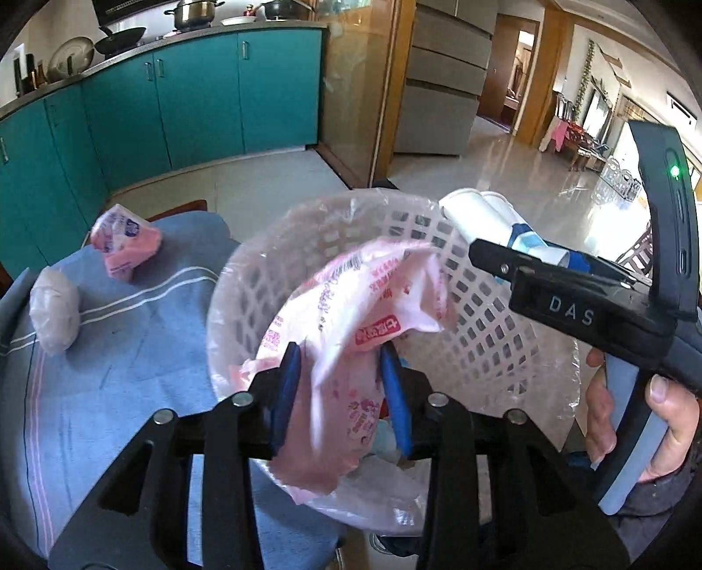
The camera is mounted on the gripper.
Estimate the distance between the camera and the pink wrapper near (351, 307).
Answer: ~9.7 cm
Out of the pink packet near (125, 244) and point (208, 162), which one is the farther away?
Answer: point (208, 162)
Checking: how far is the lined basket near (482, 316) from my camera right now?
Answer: ~27.0 cm
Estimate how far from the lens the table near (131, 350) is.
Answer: ~17.0 cm
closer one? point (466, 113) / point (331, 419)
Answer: point (331, 419)
